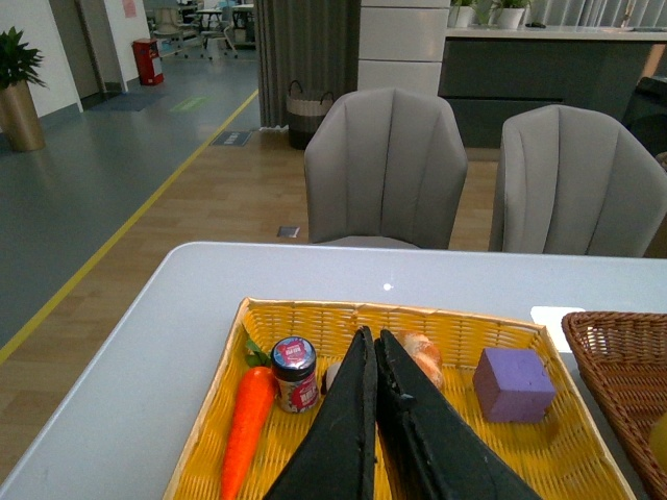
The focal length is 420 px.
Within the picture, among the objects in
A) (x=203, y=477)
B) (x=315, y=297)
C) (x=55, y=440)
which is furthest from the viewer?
(x=315, y=297)

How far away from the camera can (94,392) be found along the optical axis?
0.506 m

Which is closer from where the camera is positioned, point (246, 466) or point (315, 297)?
point (246, 466)

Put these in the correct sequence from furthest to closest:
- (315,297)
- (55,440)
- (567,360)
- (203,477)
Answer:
(315,297), (567,360), (55,440), (203,477)

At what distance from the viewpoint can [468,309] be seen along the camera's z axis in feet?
2.076

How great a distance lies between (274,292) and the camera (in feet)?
2.231

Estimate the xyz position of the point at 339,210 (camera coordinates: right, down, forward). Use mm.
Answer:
(17, -123, 1141)

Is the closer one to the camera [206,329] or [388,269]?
[206,329]

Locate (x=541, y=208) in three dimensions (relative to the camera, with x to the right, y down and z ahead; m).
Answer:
(0.498, -0.112, 0.987)

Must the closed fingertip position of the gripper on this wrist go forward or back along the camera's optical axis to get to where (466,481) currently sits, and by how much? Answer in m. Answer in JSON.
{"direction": "back", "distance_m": 0.045}

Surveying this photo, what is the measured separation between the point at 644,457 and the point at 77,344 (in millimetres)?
1729

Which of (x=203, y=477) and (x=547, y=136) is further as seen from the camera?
(x=547, y=136)

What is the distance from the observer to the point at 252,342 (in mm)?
475

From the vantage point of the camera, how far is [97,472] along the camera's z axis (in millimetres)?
418

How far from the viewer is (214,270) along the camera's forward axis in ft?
2.406

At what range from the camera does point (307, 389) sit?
44.0 centimetres

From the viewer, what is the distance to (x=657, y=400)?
1.583 ft

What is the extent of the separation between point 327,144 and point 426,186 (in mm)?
270

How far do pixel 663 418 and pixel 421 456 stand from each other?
509 millimetres

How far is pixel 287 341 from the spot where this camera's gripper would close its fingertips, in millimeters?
354

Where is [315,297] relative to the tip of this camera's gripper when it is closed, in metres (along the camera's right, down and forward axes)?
(-0.037, 0.045, 0.563)

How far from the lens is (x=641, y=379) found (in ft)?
1.659

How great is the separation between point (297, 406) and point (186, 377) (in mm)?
165

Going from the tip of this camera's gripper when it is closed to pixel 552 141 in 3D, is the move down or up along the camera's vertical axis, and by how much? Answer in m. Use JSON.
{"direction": "up", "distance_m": 0.292}

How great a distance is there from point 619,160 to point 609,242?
0.649 ft

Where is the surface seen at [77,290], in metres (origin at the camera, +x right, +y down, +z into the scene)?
(-1.138, 0.153, 1.840)

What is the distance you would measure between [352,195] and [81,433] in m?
0.828
